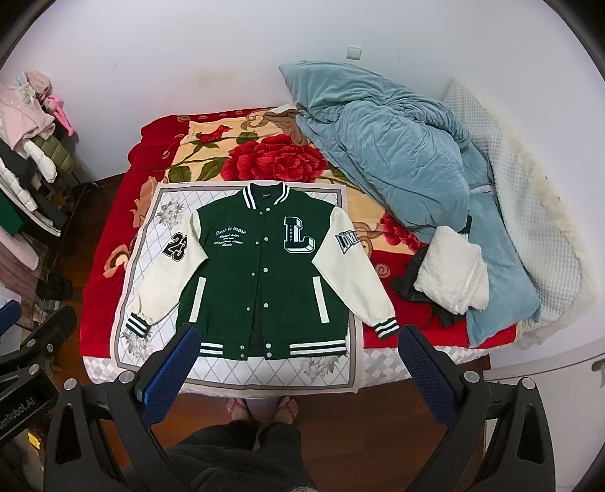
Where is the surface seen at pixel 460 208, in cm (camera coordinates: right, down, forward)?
(66.0, -16.3, 80.3)

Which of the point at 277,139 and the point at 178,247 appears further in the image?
the point at 277,139

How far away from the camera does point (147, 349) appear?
1.994 feet

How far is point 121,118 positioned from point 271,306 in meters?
1.697

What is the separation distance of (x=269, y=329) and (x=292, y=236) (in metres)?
0.353

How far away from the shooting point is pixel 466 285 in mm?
678

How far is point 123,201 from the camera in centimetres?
89.1

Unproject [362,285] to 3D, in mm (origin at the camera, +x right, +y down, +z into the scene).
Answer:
(211, 138, 796)

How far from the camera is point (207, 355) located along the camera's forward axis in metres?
0.633

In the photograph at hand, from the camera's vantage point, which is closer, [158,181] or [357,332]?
[357,332]

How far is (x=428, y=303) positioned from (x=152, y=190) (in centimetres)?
131.8

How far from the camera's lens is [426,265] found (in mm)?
782

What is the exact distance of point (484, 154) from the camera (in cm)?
101.3

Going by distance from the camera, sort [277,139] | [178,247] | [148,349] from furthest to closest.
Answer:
[277,139]
[178,247]
[148,349]

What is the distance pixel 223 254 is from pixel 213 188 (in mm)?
358

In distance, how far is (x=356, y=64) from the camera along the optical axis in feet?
3.634

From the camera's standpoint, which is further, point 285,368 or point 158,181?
point 158,181

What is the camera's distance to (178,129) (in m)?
1.200

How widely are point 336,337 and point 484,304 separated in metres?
0.595

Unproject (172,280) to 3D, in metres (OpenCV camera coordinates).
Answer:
(-0.471, 0.121, 0.749)

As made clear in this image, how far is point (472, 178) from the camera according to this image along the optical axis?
3.349 feet

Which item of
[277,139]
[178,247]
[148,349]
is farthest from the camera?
[277,139]

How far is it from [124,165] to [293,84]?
1.554 meters
